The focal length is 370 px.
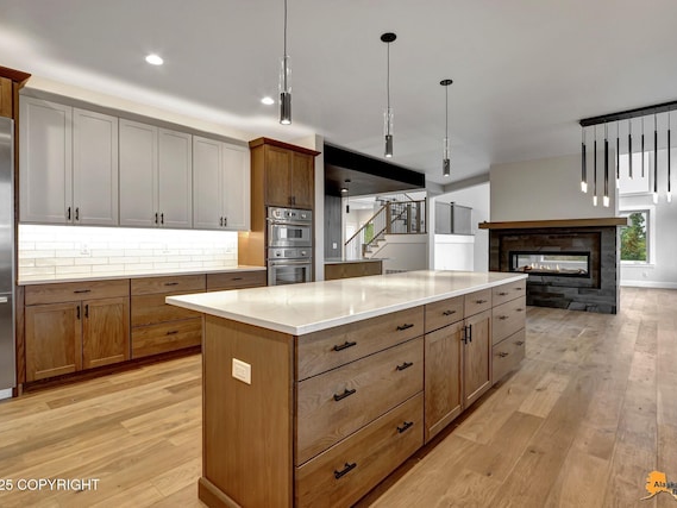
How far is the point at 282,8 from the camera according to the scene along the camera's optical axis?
7.92 ft

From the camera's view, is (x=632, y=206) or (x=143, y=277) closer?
(x=143, y=277)

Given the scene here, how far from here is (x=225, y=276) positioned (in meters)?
4.15

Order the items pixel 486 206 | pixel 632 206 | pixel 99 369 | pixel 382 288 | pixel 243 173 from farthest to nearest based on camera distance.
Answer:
pixel 486 206, pixel 632 206, pixel 243 173, pixel 99 369, pixel 382 288

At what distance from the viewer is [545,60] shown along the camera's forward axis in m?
3.01

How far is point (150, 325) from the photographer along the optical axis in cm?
362

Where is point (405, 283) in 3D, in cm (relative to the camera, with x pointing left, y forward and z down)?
(-47, 261, 21)

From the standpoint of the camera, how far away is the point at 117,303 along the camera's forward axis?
3.41 metres

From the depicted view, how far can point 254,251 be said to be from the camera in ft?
15.5

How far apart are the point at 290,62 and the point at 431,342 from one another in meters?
2.48

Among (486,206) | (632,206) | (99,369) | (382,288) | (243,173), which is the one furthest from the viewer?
(486,206)

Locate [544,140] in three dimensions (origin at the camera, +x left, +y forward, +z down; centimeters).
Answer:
(-305, 544, -167)

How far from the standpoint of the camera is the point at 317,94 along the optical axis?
3776 mm

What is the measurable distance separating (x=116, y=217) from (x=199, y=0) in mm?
2194

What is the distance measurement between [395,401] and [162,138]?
3593 millimetres

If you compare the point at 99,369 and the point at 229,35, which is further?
the point at 99,369

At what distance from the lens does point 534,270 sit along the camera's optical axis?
6.74 m

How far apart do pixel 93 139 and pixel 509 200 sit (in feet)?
21.0

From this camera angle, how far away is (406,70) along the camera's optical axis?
323cm

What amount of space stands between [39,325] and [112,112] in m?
2.00

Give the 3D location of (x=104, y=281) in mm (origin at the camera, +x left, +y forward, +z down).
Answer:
(2036, 3324, 238)

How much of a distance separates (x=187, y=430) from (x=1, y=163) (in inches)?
93.2

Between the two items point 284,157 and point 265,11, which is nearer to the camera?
point 265,11
